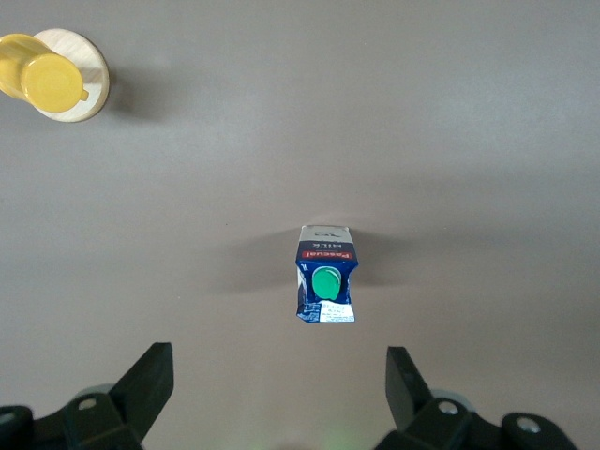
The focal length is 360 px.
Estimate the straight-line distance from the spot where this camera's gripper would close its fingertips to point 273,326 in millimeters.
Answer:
483

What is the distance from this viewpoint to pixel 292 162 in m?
0.570

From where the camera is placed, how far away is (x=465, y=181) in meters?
0.571

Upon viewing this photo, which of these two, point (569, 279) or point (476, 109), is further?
point (569, 279)

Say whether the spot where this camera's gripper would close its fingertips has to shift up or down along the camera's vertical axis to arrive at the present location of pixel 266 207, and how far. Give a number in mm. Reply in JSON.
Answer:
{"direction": "up", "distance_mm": 97}

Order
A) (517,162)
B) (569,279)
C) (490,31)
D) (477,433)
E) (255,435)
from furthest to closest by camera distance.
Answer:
(255,435) → (569,279) → (517,162) → (490,31) → (477,433)

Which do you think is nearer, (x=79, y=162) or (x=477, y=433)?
(x=477, y=433)

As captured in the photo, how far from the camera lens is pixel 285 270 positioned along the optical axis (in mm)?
609

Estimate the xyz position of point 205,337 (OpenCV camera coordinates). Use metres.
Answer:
(-0.172, 0.193, 0.641)

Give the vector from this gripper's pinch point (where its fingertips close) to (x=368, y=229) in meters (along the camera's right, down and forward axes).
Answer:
(0.117, -0.062, 0.426)

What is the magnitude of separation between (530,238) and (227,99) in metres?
0.531

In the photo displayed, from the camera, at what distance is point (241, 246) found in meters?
0.602

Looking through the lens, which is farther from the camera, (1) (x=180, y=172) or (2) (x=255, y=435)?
(2) (x=255, y=435)

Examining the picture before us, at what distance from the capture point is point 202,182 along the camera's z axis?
58.1 cm

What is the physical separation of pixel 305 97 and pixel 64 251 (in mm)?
476

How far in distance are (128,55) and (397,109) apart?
413 mm

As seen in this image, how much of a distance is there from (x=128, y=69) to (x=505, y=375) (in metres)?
0.809

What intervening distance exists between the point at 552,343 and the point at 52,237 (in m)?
0.877

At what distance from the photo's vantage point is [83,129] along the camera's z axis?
56.8 centimetres

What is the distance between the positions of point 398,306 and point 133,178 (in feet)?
1.596

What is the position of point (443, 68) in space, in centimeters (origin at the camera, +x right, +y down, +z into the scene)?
(20.9, -23.8, 53.6)

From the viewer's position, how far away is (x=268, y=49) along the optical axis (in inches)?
21.10

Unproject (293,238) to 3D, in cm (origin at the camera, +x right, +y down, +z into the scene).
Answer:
(-1.5, 1.6, 59.7)

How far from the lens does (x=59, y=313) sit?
2.088 feet

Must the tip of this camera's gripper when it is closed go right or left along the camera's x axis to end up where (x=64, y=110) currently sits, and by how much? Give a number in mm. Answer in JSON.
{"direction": "left", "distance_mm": 279}

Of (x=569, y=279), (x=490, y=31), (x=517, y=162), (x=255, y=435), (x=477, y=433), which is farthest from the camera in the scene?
(x=255, y=435)

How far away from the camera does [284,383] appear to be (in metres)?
0.657
